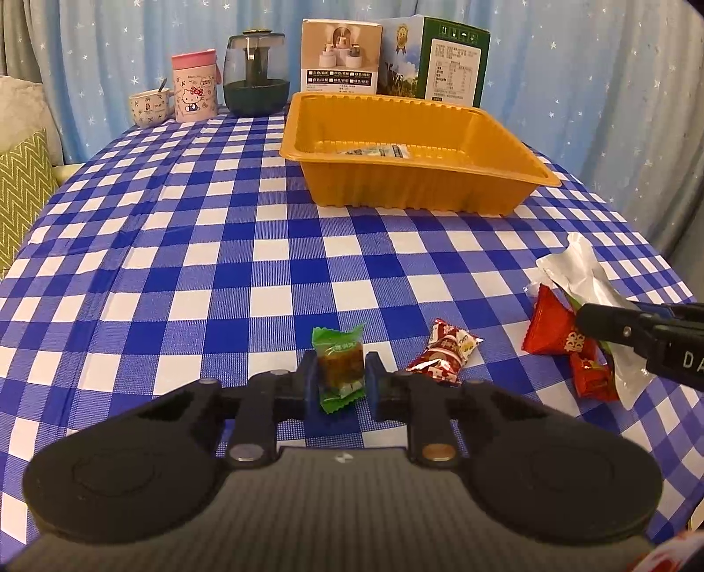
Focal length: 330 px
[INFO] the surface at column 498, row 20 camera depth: 573 mm.
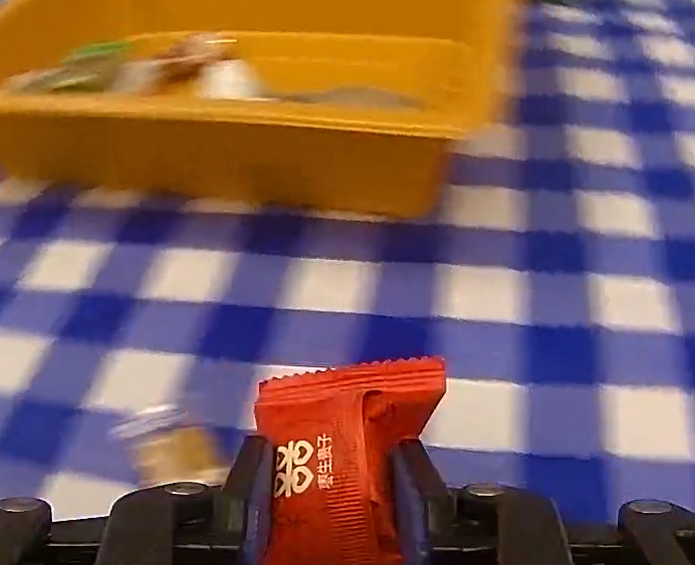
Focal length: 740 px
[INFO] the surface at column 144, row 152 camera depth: 303 mm.
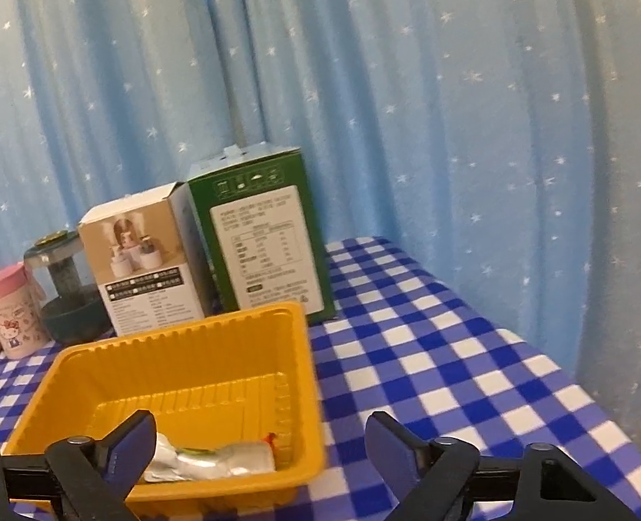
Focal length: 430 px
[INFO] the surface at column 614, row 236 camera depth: 779 mm.
